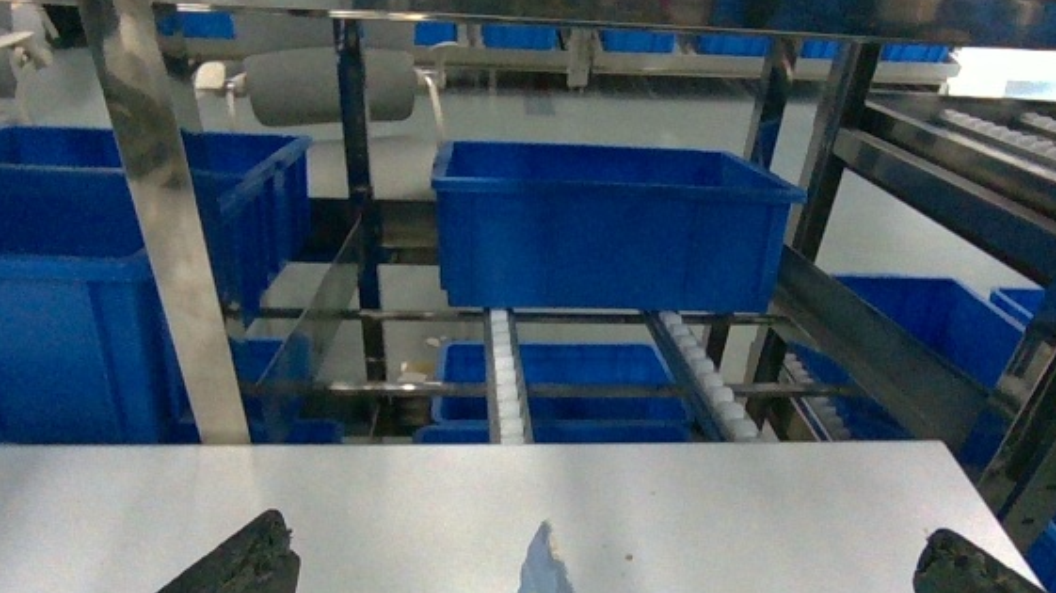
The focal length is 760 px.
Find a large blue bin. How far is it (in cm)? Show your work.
Location: (689, 238)
Edges: (440, 223), (784, 230)
Size in the image = √((784 − 440)² + (230 − 223)²) = 344 px
True size ≈ 43.4 cm
Distance = focal length × true size ÷ size in the image = 760 × 43.4 ÷ 344 = 95.9 cm
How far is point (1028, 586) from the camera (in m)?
0.09
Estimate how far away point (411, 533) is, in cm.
50.5
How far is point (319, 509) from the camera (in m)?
0.52
